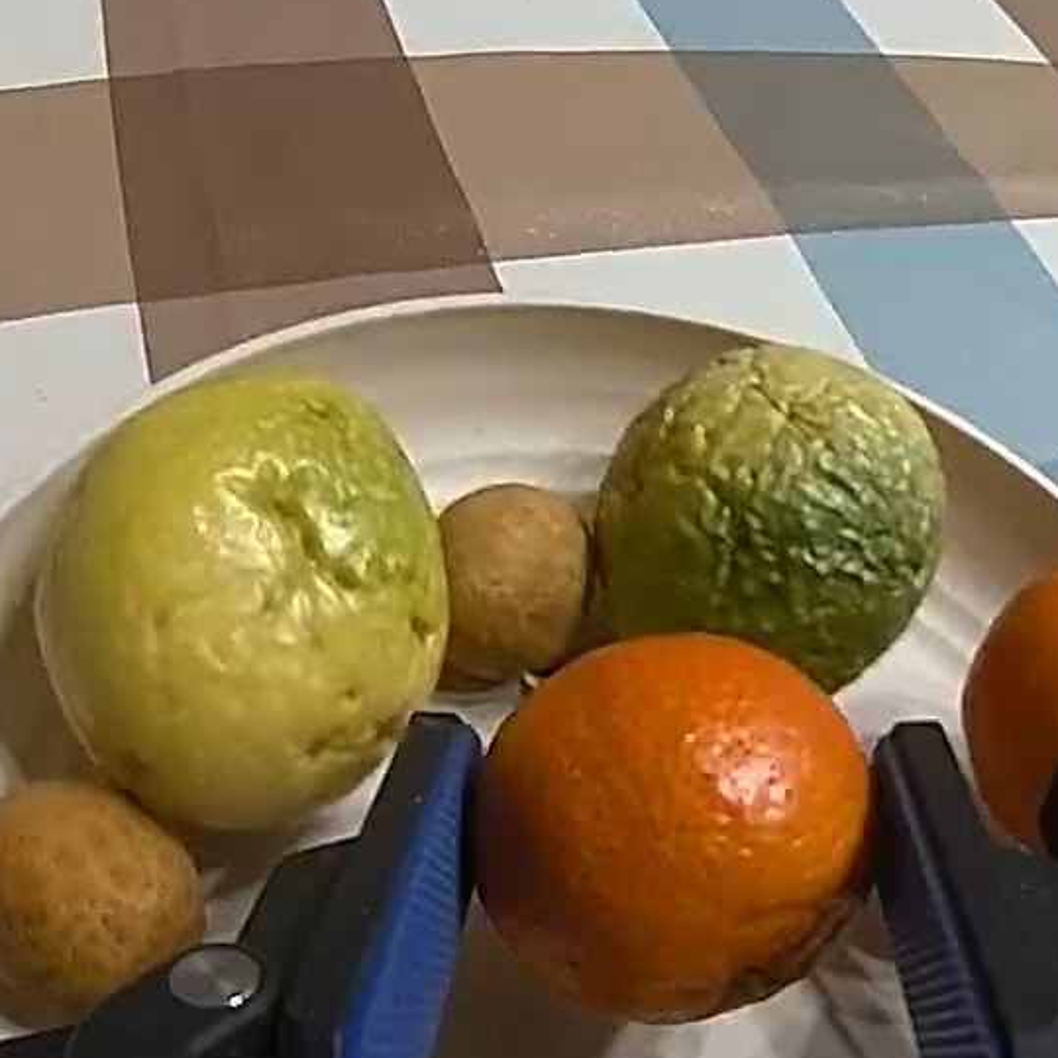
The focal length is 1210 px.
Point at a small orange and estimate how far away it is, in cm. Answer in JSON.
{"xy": [668, 793], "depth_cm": 10.2}
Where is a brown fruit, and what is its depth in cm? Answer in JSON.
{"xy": [79, 899], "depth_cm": 10.6}
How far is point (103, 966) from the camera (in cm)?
10.6
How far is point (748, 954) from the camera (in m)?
0.10
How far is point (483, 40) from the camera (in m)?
0.26
